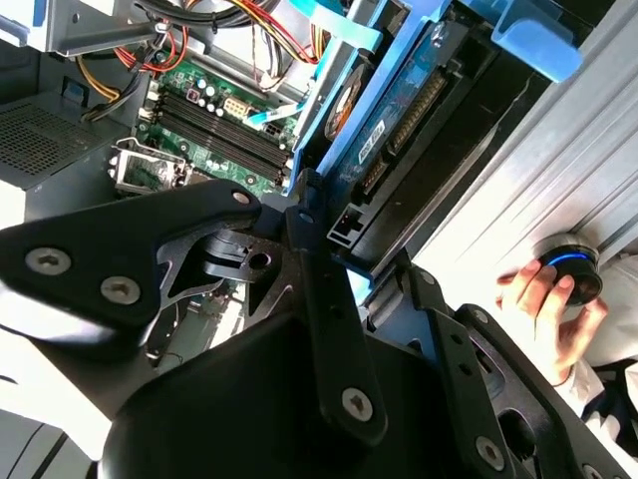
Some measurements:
the surface at (x=380, y=324) or the round knob seen at (x=570, y=266) farther away: round knob seen at (x=570, y=266)
the surface at (x=577, y=97) depth estimate (cm): 35.2
closest to lens, the surface at (x=621, y=408) or the surface at (x=283, y=217): surface at (x=283, y=217)
the surface at (x=360, y=207) range from camera (cm): 12.7
